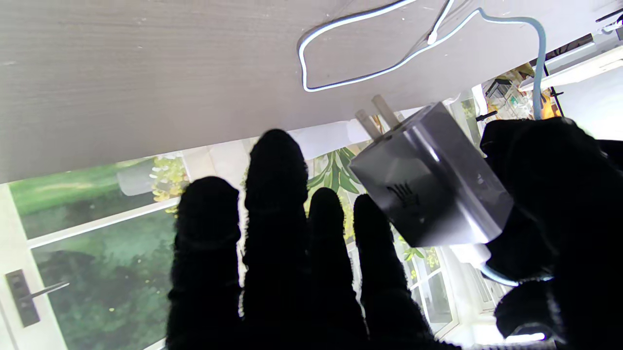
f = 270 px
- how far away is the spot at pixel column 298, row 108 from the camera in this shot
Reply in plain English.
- 43.7 cm.
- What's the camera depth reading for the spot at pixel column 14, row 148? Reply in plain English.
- Looks like 25.9 cm.
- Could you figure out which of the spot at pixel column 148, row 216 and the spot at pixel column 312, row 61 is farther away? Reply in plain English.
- The spot at pixel column 148, row 216 sits farther back.
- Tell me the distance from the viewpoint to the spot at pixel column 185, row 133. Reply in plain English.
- It's roughly 38.3 cm from the lens.
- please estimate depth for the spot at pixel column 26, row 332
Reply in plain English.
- It's roughly 33.5 cm from the lens.
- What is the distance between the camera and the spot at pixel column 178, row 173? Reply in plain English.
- Estimated at 44.7 cm.
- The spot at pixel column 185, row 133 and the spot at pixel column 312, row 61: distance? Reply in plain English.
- They're about 22.0 cm apart.
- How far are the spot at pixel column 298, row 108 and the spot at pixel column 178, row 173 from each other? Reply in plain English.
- My estimate is 23.0 cm.
